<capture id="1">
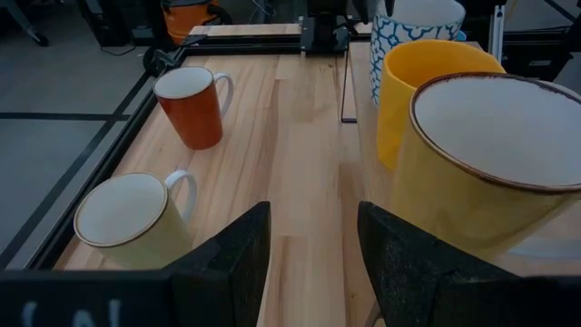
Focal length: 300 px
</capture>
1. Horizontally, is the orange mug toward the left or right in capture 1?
left
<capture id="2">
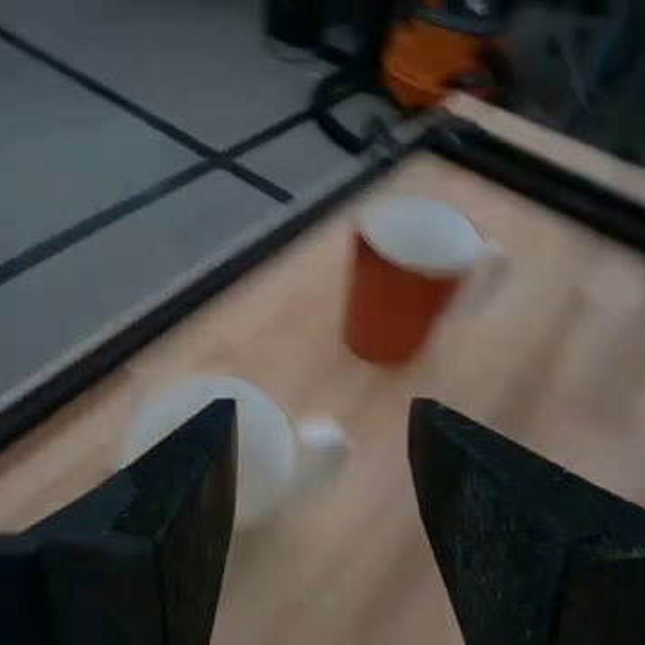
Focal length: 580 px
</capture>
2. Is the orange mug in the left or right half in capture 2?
right
